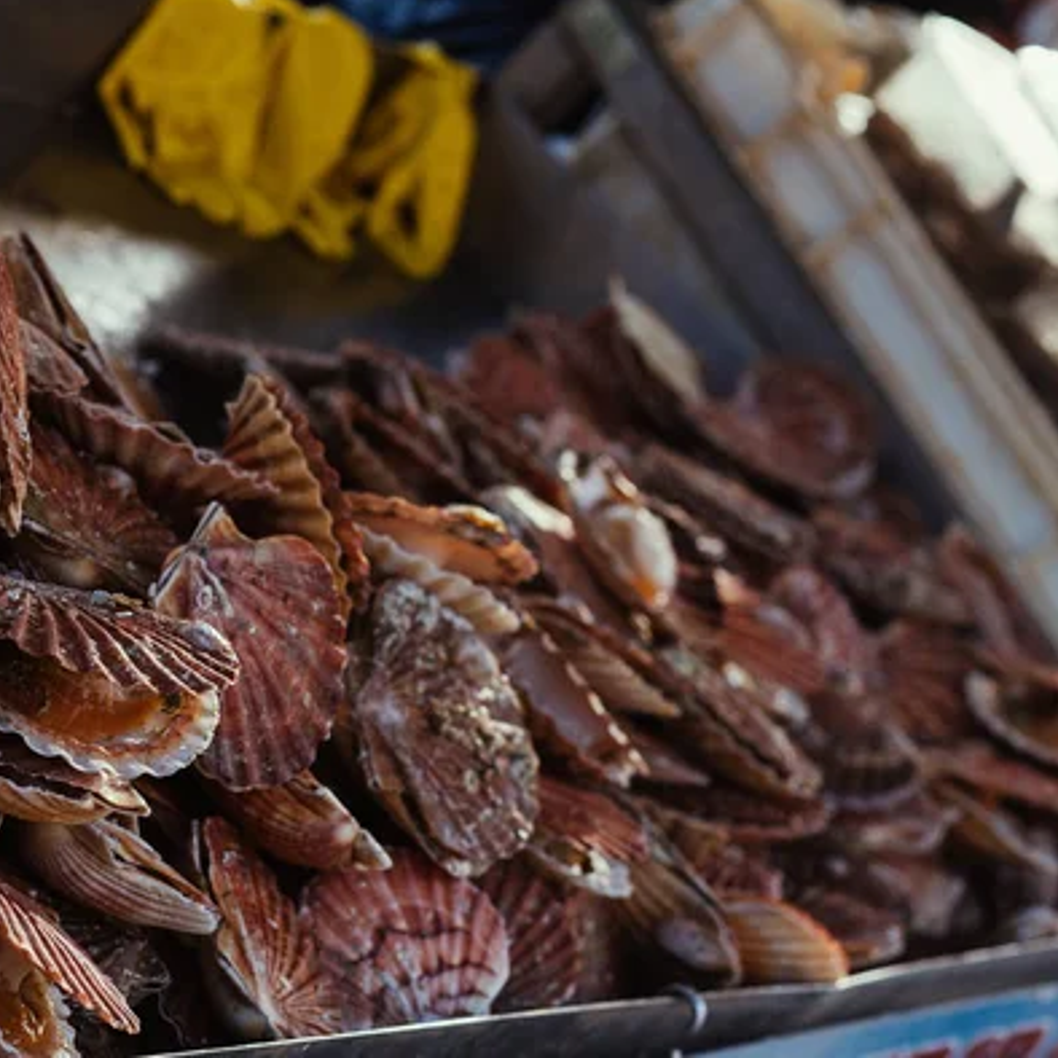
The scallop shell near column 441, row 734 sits 0.916 meters from the camera.
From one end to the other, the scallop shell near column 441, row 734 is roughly 0.118 meters.
